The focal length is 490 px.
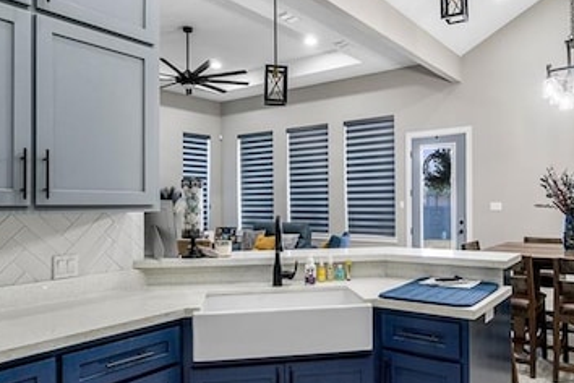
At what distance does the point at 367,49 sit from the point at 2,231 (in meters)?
4.99

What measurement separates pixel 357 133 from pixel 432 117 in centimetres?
122

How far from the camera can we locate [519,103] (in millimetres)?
6009

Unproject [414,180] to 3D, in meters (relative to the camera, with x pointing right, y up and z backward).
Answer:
(1.83, 0.15, -6.87)

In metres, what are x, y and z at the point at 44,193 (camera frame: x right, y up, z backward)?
(-0.92, -0.01, -1.96)

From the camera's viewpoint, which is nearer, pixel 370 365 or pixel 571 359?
pixel 370 365

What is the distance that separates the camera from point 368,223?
7339mm

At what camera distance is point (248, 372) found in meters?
2.06

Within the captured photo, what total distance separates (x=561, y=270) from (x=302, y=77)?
4.97 meters

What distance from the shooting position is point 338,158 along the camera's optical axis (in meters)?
7.63

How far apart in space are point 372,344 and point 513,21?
5469 millimetres

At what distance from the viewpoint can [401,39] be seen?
5.17 meters

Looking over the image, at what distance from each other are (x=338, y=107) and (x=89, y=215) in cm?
559

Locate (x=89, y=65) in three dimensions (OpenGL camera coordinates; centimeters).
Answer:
(-80, 51, -213)

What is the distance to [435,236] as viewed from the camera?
263 inches

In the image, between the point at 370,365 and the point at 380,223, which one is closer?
the point at 370,365

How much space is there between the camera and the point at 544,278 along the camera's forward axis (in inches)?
172

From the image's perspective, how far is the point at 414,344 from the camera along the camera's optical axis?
2046 millimetres

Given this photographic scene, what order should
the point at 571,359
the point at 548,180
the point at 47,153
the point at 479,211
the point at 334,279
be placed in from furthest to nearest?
the point at 479,211 → the point at 548,180 → the point at 571,359 → the point at 334,279 → the point at 47,153

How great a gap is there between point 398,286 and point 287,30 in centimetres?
427

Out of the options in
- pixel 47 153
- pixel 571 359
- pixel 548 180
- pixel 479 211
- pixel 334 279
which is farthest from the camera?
pixel 479 211

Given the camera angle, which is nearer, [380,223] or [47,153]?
[47,153]

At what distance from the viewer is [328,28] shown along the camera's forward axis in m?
5.54
